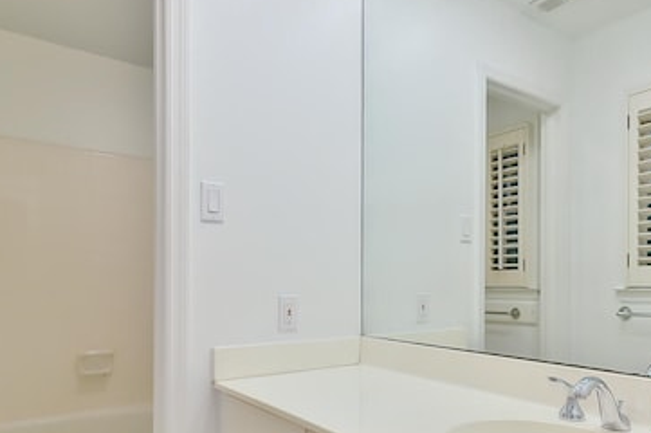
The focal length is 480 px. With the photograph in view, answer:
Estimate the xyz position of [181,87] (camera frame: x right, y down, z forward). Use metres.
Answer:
(-0.38, -0.35, 1.44)

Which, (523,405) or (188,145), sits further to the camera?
(188,145)

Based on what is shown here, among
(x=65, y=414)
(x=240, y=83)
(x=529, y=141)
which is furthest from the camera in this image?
(x=65, y=414)

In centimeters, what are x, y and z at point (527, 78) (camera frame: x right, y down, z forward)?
(58, -39, 133)

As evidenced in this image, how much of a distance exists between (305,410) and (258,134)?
2.83 ft

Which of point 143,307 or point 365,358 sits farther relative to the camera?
point 143,307

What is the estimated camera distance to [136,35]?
2.70 m

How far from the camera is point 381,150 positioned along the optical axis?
1.77 meters

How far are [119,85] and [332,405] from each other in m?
2.54

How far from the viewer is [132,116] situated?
3053 millimetres

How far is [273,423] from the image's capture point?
3.76 feet

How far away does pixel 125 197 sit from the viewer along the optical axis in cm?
300

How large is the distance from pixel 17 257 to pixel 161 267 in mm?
1690

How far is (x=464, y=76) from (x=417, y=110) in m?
0.21

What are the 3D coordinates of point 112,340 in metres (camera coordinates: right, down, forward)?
(-1.19, 0.73, 2.85)

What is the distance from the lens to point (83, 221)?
2862 mm

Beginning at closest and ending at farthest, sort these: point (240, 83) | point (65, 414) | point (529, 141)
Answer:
point (529, 141) < point (240, 83) < point (65, 414)

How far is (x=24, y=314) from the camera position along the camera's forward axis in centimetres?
265

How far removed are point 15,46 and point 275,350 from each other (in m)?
2.26

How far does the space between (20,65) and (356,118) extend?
1.96 m

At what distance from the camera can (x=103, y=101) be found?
117 inches

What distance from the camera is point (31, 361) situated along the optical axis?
103 inches

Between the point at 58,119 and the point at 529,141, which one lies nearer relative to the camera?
the point at 529,141
